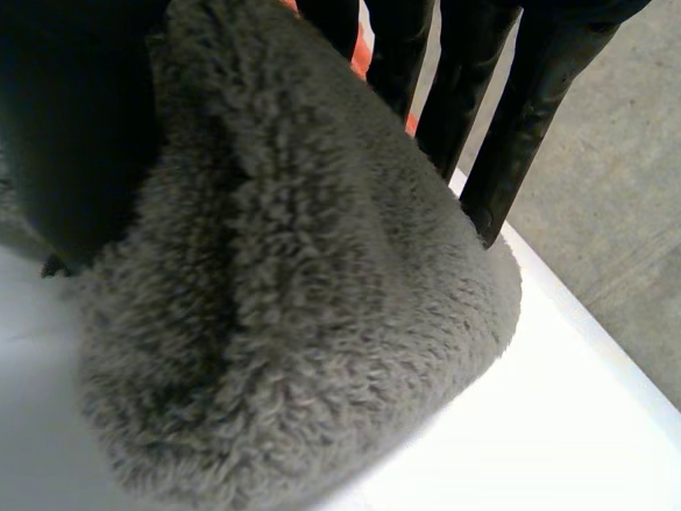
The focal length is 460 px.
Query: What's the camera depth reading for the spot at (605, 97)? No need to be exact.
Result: 61 centimetres
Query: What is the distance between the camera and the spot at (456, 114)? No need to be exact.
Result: 13 centimetres
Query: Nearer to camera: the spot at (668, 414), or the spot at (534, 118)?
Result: the spot at (534, 118)
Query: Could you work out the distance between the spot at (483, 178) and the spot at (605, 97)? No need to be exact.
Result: 61 centimetres
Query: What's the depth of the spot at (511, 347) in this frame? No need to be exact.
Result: 29 centimetres
